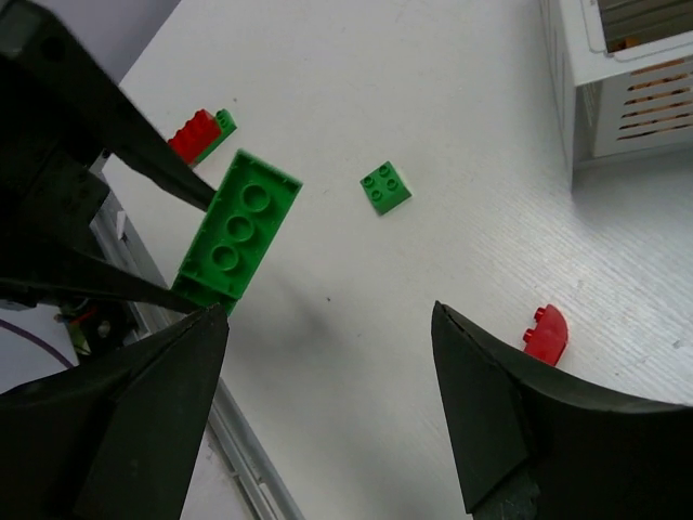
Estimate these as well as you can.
1. Work out how far the green lego at 386,190 is from the camera's viewpoint. [mm]
363 mm
2. Work out how far the small green brick at 227,125 is from the camera's viewpoint. [mm]
497 mm
3. Is the gripper more to the left than the small green brick at 227,125 is?
No
4. lateral delta fingertips to the green lego at 386,190
[mm]
Right: 38 mm
